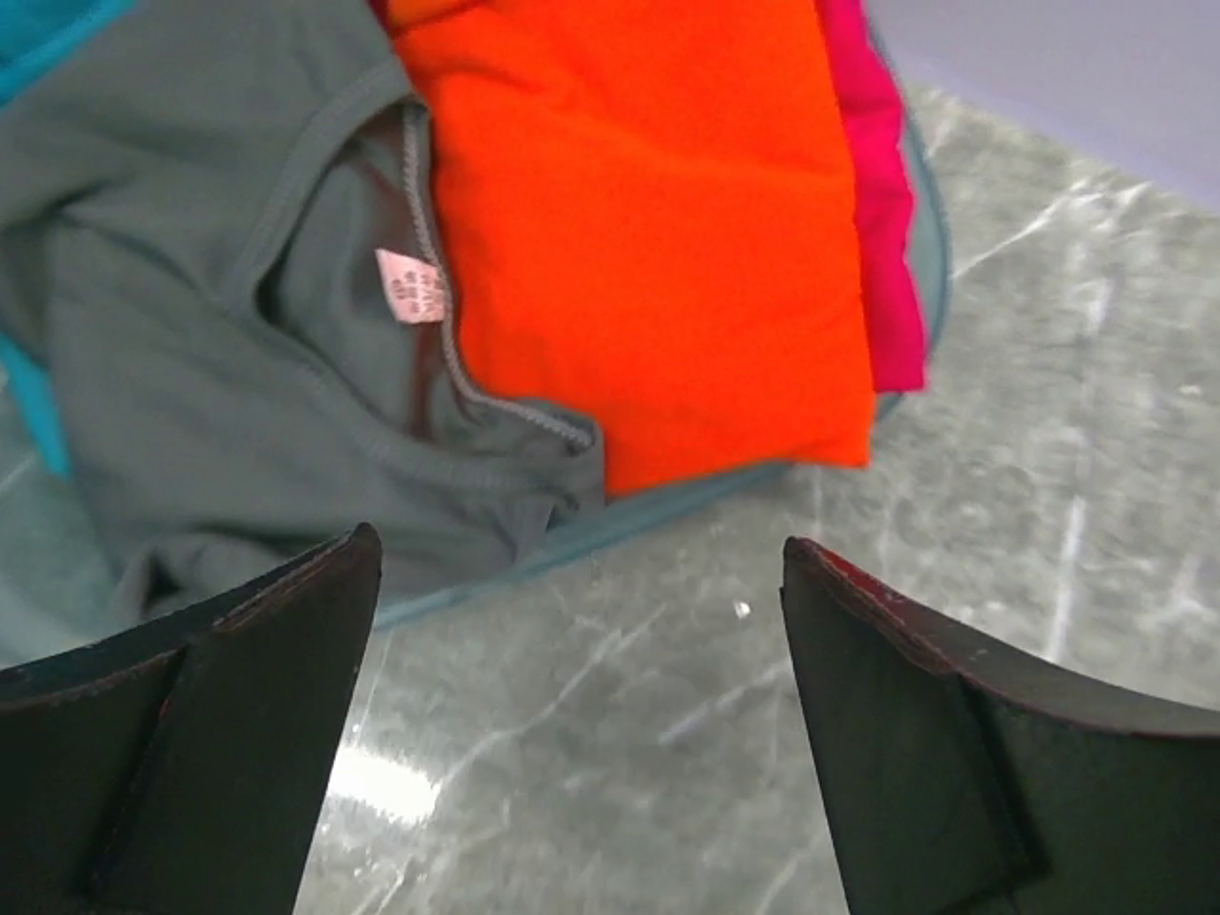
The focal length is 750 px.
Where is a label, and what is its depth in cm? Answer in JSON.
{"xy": [412, 284], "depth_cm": 25.4}
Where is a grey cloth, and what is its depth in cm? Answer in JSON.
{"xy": [210, 172], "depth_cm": 24.7}
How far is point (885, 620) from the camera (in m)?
0.099
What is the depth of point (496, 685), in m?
0.314
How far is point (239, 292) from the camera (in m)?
0.239
